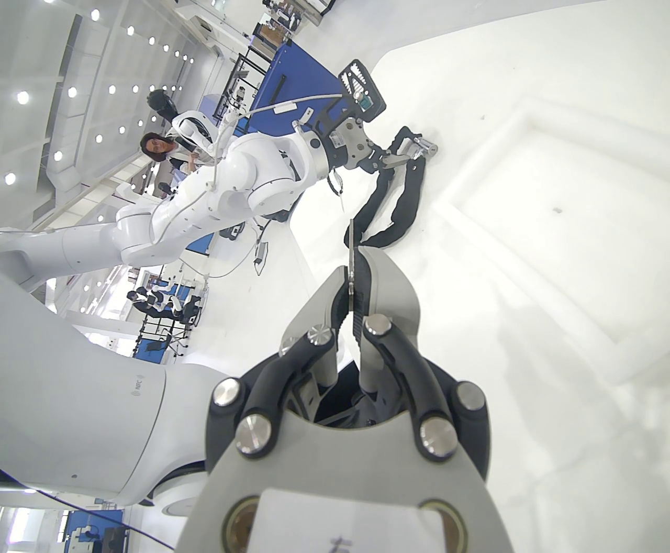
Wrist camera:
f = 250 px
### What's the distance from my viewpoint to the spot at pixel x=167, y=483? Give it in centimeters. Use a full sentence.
Looking through the camera, the spot at pixel x=167, y=483 is about 34.7 centimeters away.

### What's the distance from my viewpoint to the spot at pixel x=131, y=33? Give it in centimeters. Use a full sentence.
Looking through the camera, the spot at pixel x=131, y=33 is about 396.2 centimeters away.

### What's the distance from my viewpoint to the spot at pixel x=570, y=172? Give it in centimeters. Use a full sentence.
Looking through the camera, the spot at pixel x=570, y=172 is about 25.1 centimeters away.

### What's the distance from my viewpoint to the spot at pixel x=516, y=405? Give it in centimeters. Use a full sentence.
Looking through the camera, the spot at pixel x=516, y=405 is about 22.2 centimeters away.

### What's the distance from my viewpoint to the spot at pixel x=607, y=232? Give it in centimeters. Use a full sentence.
Looking through the camera, the spot at pixel x=607, y=232 is about 21.2 centimeters away.

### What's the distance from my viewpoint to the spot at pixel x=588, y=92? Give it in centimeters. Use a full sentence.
Looking through the camera, the spot at pixel x=588, y=92 is about 25.7 centimeters away.

